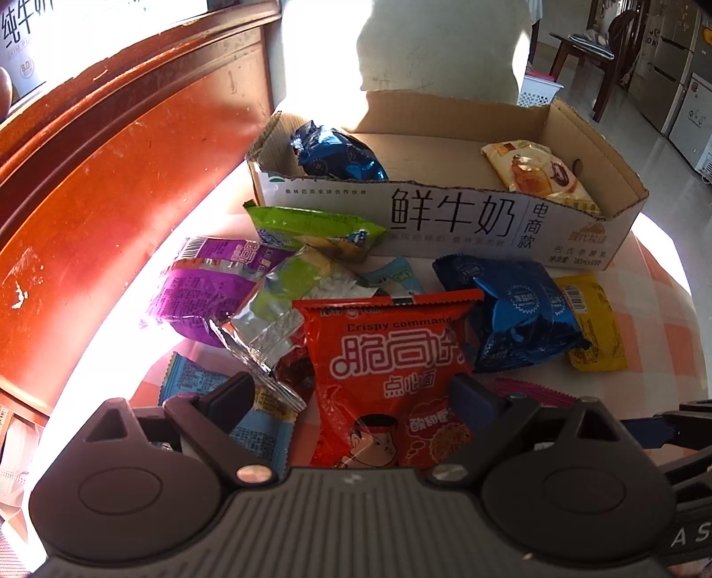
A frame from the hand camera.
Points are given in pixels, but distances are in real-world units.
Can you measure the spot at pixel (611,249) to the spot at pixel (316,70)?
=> Approximately 14.6 in
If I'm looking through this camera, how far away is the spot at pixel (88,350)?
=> Approximately 7.6 in
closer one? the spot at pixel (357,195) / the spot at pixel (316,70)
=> The spot at pixel (357,195)
